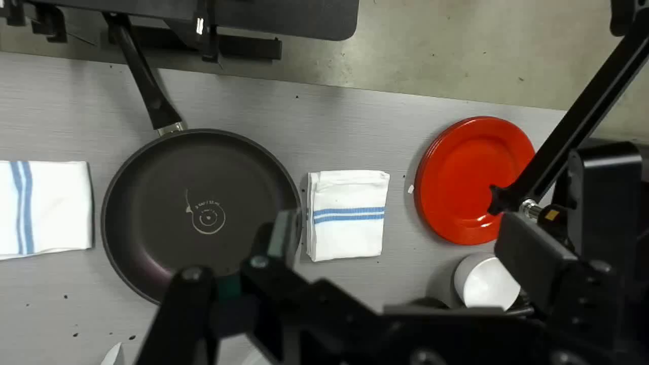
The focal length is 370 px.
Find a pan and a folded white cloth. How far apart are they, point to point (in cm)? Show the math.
Pan: pixel (202, 183), depth ~ 62.9 cm
Folded white cloth: pixel (350, 218), depth ~ 68.4 cm
Difference in the image plane ~ 26.2 cm
Depth difference = 68.4 - 62.9 = 5.5 cm
Total distance = sqrt(difference in the image plane**2 + depth difference**2) = sqrt(26.2**2 + 5.5**2) = 26.8 cm
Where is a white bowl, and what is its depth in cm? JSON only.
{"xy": [489, 282], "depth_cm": 74.9}
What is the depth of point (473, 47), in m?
1.592
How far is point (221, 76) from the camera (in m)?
0.607
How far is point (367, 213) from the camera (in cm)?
69.3
